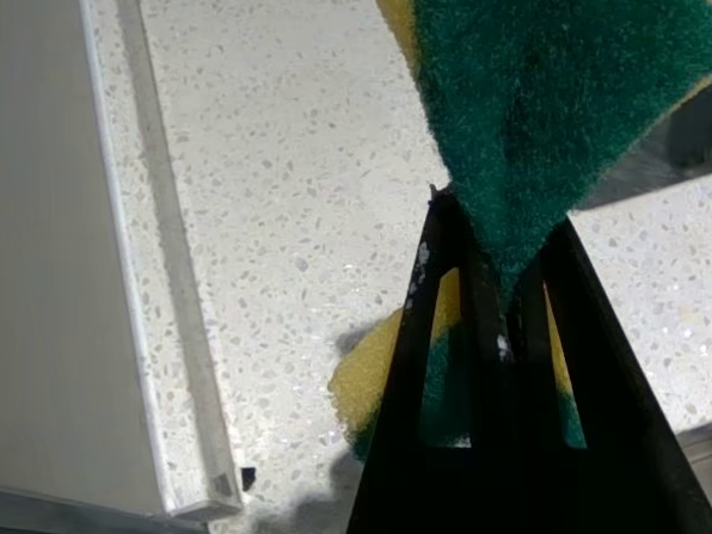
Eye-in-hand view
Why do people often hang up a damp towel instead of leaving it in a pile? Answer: So it dries faster and doesn't smell musty
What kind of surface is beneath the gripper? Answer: A pale, speckled stone-like surface
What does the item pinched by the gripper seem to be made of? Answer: It seems to be made of a soft, fuzzy fabric.
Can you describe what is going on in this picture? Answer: A black gripper is pinching a green and yellow cloth-like item above a pale speckled surface. Another part of the green and yellow material shows behind the gripper's fingers. A plain grey panel runs along the left side.
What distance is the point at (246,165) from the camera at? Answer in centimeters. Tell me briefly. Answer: The point at (246,165) is at a depth of 35.6 centimetres.
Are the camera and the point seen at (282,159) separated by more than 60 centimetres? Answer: No.
